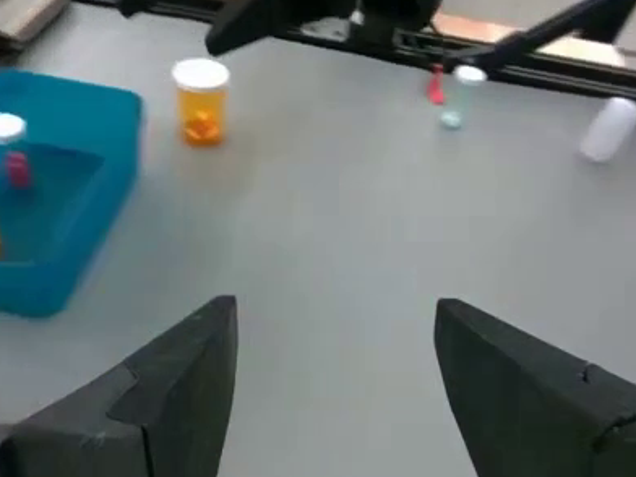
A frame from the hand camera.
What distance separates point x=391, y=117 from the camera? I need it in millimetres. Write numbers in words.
Five hundred fifty-three millimetres.
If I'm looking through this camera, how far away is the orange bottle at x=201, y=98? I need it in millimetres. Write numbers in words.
Four hundred forty-five millimetres.
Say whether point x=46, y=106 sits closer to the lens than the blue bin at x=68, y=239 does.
No.
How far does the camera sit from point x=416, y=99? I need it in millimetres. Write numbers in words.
Five hundred eighty-one millimetres.
